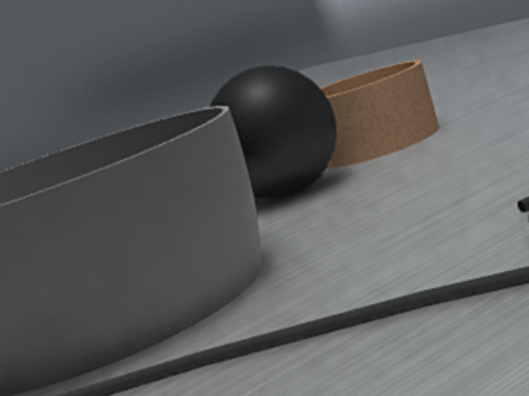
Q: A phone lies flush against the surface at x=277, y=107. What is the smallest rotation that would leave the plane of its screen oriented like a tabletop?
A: 65°.
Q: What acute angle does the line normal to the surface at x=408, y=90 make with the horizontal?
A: 1°.
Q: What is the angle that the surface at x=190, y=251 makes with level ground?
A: 82°.
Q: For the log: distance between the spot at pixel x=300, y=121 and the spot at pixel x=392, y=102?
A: 6.1 cm.
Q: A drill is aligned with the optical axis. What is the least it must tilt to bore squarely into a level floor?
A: 80°.
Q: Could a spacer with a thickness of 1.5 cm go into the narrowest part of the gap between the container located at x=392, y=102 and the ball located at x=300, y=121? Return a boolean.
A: False
